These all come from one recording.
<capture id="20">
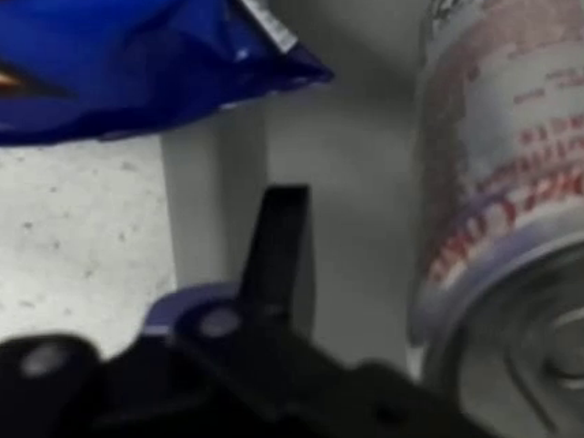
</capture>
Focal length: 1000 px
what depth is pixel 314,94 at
21.8 centimeters.
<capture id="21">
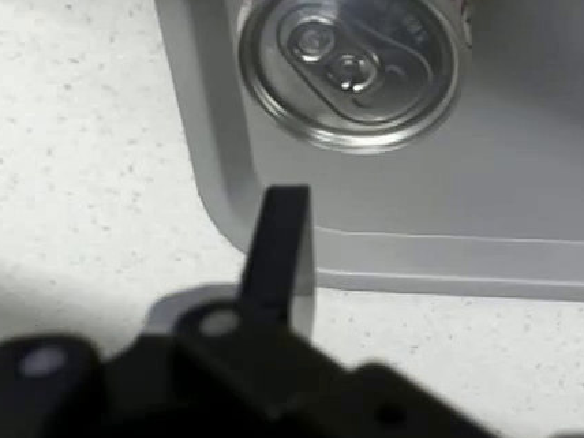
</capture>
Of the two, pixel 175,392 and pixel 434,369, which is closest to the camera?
Pixel 175,392.
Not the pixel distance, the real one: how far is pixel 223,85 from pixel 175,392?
26.5 centimeters.
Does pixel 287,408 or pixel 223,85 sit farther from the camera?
Pixel 223,85.
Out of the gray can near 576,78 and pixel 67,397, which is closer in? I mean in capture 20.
Pixel 67,397.
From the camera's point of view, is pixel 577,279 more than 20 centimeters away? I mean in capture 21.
Yes.
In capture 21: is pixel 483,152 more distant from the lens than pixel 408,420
Yes.
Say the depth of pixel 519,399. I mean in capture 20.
12.5 centimeters.
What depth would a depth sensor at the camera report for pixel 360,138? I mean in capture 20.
22.4 centimeters.
